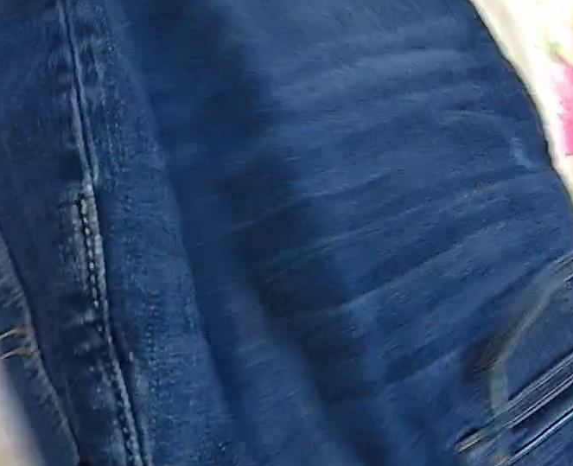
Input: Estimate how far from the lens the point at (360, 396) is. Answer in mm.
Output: 253mm
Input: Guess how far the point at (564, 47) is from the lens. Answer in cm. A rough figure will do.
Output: 36cm
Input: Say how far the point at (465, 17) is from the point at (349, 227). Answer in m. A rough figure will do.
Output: 0.16m
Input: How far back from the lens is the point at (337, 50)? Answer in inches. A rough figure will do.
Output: 12in
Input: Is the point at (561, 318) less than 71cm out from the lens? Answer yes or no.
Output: Yes
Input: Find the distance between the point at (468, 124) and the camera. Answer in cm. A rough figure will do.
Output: 32cm
